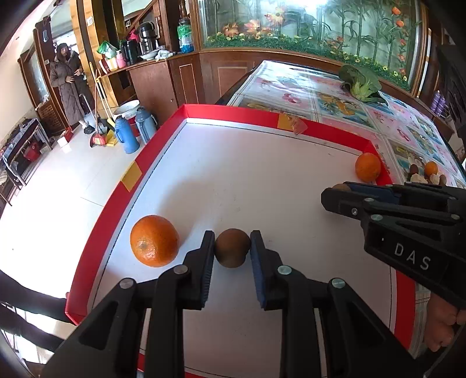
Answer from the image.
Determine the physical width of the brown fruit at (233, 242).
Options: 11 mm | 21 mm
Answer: 21 mm
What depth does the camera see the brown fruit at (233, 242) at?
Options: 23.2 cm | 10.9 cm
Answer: 10.9 cm
